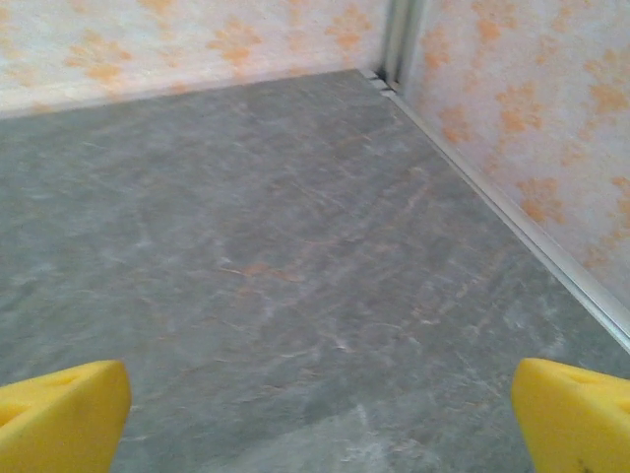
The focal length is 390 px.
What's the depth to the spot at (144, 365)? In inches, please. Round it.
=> 9
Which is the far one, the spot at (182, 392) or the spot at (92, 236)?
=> spot at (92, 236)
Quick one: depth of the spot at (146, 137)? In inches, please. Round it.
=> 14
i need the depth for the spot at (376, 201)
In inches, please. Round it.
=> 13
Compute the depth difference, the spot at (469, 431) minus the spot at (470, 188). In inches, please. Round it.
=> -5
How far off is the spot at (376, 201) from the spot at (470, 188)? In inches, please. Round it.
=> 3
